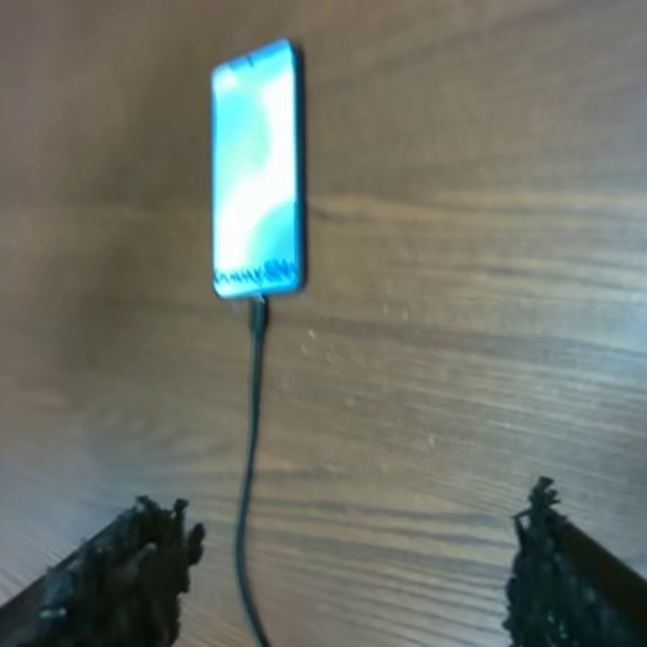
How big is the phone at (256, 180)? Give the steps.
True size ~ 16.1 cm
Edges: (254, 53), (259, 296)
Apparent size = sqrt((259 - 254)**2 + (296 - 53)**2) = 243 px
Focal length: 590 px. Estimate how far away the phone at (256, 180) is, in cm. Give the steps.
Distance from the camera = focal length * true size / apparent size = 590 * 16.1 / 243 = 39.1 cm
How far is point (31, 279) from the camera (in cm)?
54.2
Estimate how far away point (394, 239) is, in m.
0.331
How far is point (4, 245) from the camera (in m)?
0.572
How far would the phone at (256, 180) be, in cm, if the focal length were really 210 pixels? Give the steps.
Distance from the camera = focal length * true size / apparent size = 210 * 16.1 / 243 = 13.9 cm
